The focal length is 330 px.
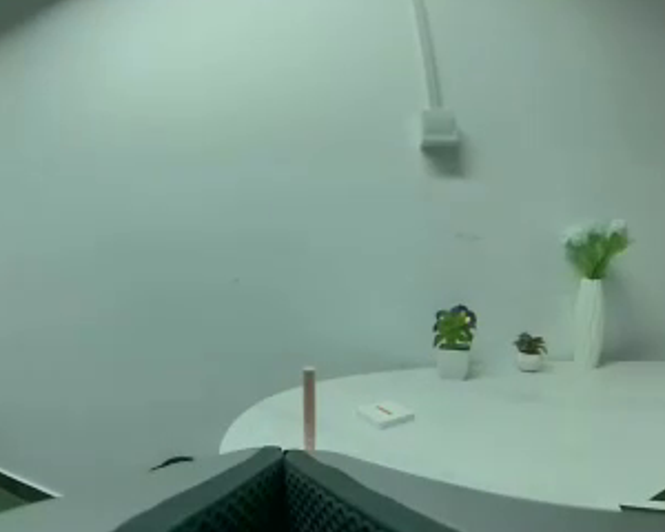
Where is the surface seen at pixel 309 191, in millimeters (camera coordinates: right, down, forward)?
(-57, -192, 853)

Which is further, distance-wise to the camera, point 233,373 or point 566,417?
point 233,373

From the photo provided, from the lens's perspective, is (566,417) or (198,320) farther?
(198,320)

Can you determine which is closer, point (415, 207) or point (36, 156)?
point (415, 207)

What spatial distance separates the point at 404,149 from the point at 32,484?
6.102 ft

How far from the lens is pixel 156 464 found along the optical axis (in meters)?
0.86

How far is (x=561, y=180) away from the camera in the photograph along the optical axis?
815 millimetres

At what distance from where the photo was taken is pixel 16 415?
90.7cm

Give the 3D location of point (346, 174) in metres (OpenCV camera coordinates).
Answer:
(0.039, -0.235, 0.848)

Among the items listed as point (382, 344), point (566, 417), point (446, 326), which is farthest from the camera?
point (382, 344)

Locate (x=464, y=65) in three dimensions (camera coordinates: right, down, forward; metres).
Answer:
(0.370, -0.544, 0.835)

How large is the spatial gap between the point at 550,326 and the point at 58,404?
5.157 feet

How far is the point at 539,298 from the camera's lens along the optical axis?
81.3cm

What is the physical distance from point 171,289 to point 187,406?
350 millimetres

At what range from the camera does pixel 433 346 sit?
82.5 centimetres

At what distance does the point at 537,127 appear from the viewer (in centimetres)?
82.1

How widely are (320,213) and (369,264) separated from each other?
0.584ft

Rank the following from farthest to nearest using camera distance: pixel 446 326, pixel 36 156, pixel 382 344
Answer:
1. pixel 36 156
2. pixel 382 344
3. pixel 446 326

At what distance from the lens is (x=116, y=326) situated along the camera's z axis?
0.88 meters

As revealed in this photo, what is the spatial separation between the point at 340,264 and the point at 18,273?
1.16m

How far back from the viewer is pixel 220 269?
0.86 metres

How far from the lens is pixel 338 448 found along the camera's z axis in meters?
0.42

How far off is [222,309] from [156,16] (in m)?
1.02
